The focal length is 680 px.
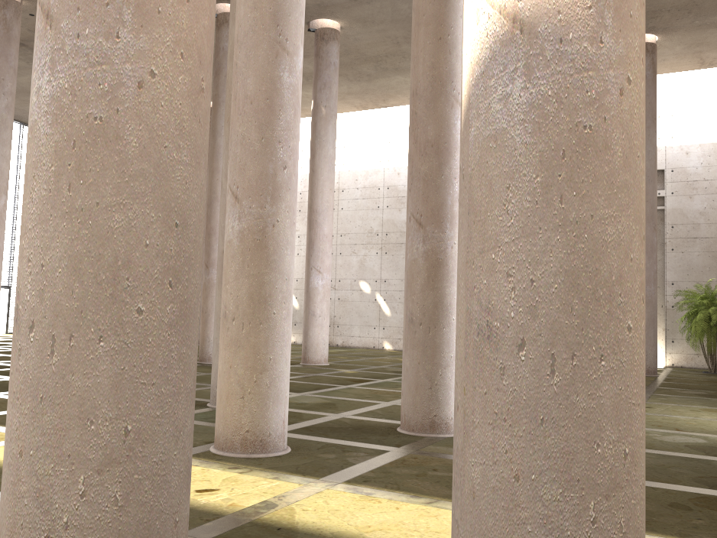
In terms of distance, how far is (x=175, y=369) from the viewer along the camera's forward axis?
2.92 meters

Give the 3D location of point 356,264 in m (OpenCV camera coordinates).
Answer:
(-0.09, -0.23, 31.12)

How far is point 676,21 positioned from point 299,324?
1995 centimetres

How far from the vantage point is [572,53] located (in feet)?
8.83

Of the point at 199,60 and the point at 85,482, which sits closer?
the point at 85,482

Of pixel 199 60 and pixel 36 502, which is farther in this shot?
pixel 199 60

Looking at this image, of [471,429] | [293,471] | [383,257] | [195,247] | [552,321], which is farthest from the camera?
[383,257]

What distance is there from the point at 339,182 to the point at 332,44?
1150 cm

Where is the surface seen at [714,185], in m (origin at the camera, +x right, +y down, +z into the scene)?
(12.92, -3.04, 24.71)

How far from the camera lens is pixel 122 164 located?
278 centimetres

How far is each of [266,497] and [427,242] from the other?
4.36m

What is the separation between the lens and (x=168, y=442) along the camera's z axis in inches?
114

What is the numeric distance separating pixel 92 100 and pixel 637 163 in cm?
226

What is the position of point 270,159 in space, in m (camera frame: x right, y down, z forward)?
(-0.96, -1.20, 7.38)

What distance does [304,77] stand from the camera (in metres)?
25.8

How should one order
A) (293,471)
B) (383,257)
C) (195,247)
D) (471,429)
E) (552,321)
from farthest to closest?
(383,257), (293,471), (195,247), (471,429), (552,321)

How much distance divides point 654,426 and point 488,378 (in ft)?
29.0

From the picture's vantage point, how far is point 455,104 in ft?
29.9

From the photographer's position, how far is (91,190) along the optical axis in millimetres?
2752

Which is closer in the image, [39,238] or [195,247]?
[39,238]

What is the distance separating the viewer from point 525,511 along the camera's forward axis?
103 inches

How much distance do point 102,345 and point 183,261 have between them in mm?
495

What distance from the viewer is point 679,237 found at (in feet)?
82.4
